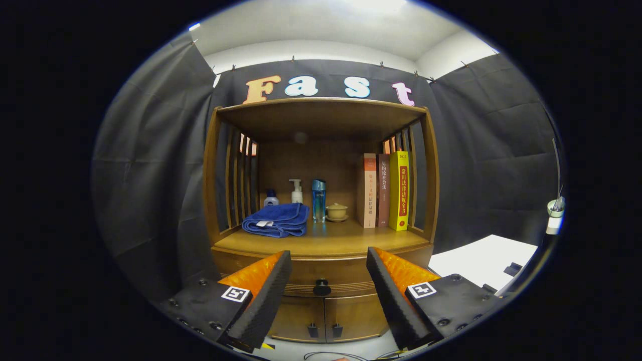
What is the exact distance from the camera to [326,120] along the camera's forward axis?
453mm

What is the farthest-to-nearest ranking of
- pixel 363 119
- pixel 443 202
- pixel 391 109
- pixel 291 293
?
pixel 443 202, pixel 363 119, pixel 391 109, pixel 291 293

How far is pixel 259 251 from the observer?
324 millimetres

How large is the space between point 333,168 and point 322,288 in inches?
20.36

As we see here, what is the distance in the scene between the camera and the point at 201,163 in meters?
0.87

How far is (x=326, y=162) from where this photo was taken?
680 millimetres

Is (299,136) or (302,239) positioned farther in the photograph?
(299,136)

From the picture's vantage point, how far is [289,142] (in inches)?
26.55

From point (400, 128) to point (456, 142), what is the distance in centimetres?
92.1

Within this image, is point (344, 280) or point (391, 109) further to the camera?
point (391, 109)

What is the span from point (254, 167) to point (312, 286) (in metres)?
0.55

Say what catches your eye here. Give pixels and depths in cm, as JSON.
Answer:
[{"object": "cabinet", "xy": [321, 240], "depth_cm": 40.9}, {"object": "knob", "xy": [321, 287], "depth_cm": 29.2}]

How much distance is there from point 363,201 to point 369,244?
0.616 ft

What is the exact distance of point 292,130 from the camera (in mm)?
537

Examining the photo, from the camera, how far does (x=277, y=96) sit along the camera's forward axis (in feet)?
3.20

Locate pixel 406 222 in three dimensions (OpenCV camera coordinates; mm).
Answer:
(248, 124, 451)

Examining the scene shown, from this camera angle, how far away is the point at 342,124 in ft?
1.61

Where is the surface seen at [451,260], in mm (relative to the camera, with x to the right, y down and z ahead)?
(440, 294, 384)
